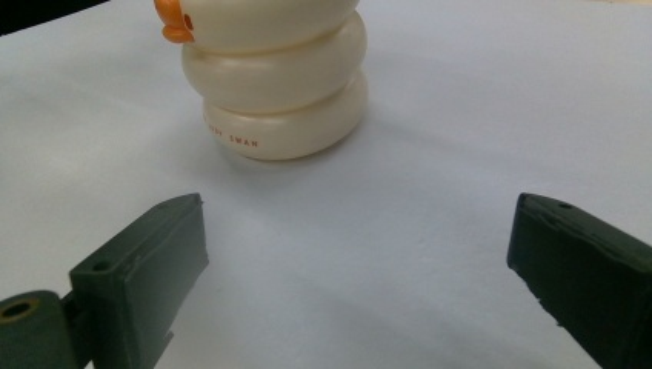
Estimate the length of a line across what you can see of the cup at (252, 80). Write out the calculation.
Real size ≈ 9.8 cm
Endpoints: (188, 80), (365, 80)
Size in pixels = 365 - 188 = 177 px
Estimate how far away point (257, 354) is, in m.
0.12
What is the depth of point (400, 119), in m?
0.21
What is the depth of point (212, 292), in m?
0.14
